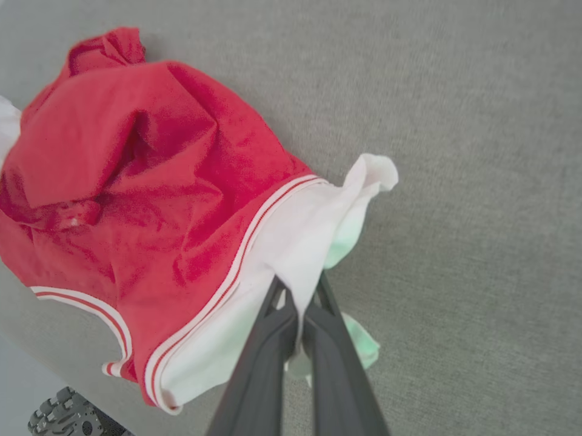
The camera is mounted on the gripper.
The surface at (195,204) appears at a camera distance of 19.5 cm.
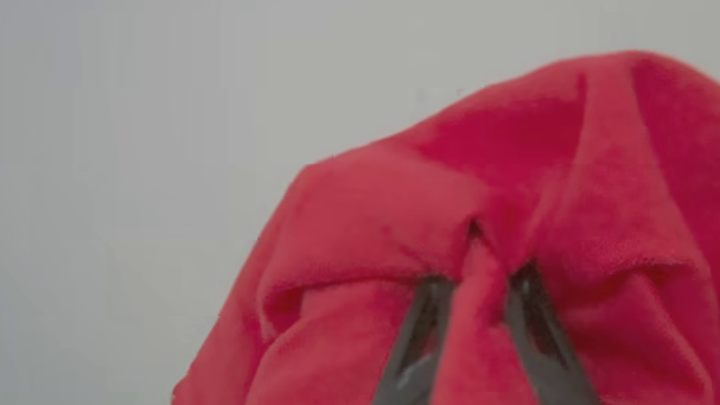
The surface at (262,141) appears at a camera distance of 50.5 cm.
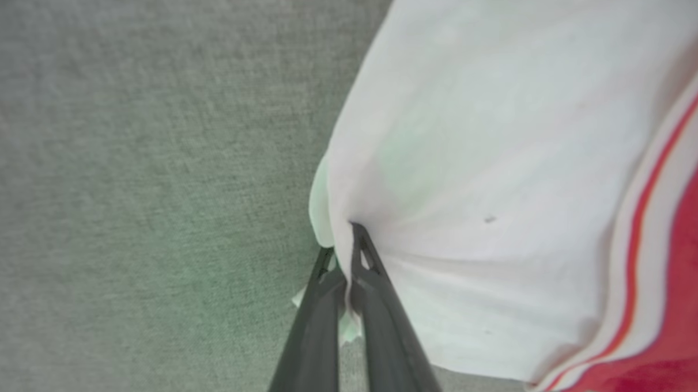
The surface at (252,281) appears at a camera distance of 8.2 cm.
